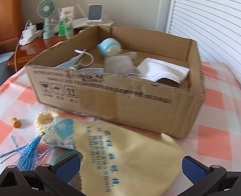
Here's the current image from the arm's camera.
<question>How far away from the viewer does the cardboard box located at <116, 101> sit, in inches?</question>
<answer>Around 7.5 in.</answer>
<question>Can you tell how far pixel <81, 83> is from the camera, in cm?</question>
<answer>Depth: 19.1 cm.</answer>
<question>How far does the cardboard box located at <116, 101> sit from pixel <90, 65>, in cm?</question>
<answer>Best guess: 16.8 cm.</answer>
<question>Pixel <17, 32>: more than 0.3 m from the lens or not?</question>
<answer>yes</answer>
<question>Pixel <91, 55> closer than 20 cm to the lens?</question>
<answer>no</answer>
